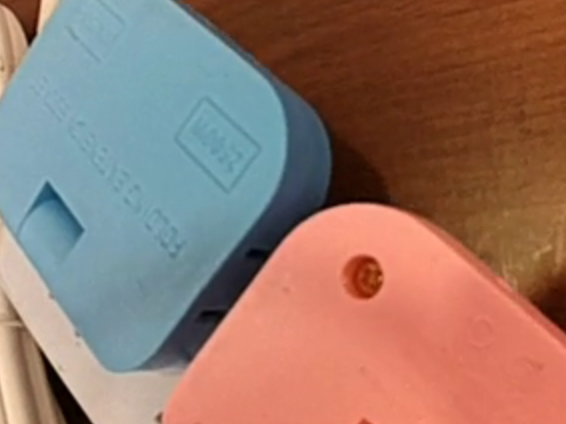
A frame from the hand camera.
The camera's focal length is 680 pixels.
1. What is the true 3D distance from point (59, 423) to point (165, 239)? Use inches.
It's about 3.0 inches.
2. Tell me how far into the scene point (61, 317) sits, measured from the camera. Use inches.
The depth is 5.5 inches.
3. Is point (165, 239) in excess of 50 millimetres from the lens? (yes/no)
yes
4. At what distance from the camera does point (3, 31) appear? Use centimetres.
I'd estimate 17.0 centimetres.
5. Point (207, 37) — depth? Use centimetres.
I'd say 10.8 centimetres.
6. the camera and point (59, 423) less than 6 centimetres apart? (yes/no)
no
